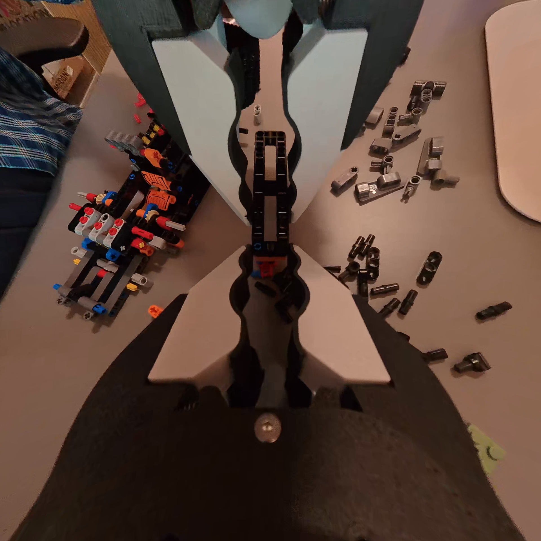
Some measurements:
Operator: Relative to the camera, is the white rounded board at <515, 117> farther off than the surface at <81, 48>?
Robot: No
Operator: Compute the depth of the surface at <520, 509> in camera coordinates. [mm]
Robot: 103 millimetres
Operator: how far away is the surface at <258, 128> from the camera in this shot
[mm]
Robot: 225 millimetres
